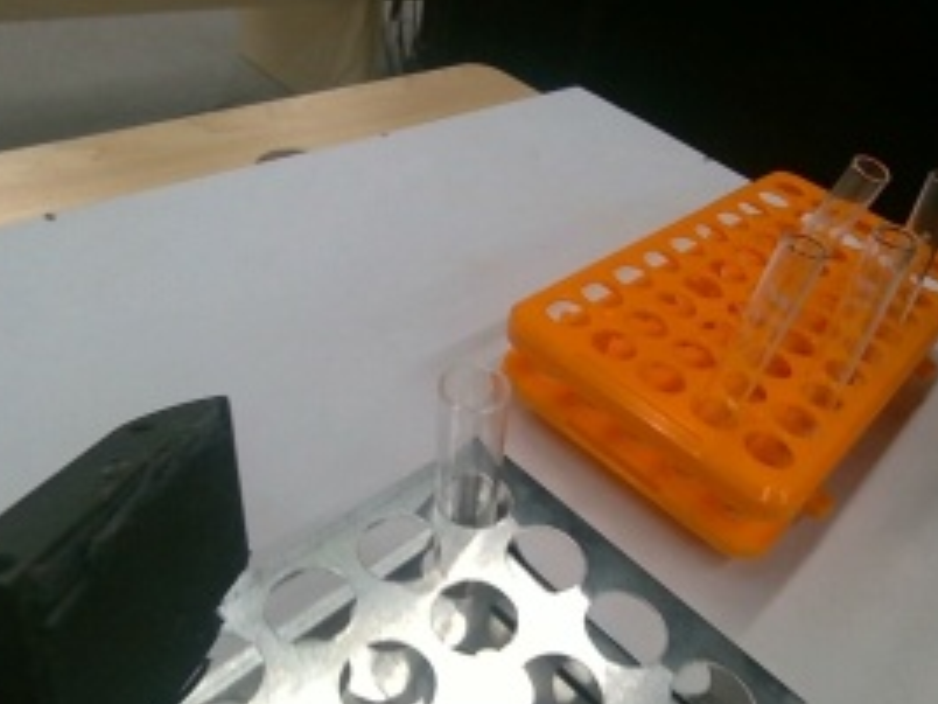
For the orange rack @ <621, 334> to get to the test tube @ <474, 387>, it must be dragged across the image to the left.
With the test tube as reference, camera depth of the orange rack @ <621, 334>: farther.
